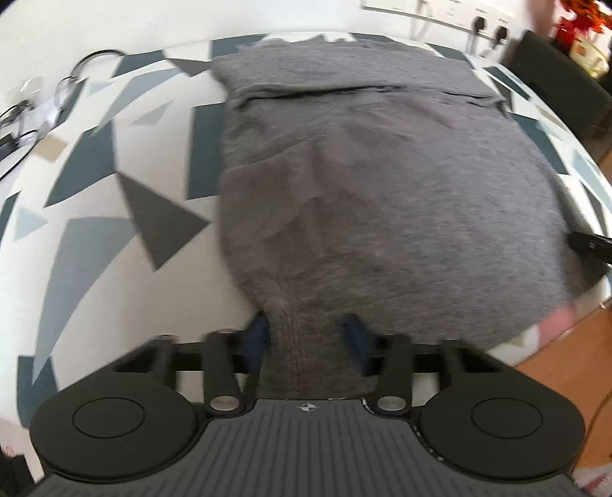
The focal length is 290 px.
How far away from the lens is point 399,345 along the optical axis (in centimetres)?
9.1

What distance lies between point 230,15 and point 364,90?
34.6cm

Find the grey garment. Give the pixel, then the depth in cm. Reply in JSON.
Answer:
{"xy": [382, 172], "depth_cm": 22.4}

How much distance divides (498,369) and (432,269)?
12.2cm

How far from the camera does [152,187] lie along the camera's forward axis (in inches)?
8.56

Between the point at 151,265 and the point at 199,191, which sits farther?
the point at 199,191

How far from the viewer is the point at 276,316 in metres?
0.15

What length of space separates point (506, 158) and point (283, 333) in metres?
0.31

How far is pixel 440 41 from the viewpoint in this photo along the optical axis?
18.48 inches

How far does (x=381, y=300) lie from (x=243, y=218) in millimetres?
108

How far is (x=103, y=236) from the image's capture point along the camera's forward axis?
0.634ft

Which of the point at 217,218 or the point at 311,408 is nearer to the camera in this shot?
the point at 311,408

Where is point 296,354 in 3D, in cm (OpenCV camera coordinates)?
(-0.6, 5.3, 14.8)

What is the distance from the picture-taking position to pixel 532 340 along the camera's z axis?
0.17 m

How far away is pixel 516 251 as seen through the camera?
0.20 m

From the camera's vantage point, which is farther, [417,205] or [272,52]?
[272,52]

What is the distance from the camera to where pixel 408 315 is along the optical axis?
165 mm

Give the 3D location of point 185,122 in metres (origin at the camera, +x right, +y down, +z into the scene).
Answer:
(-0.129, -0.142, 0.263)
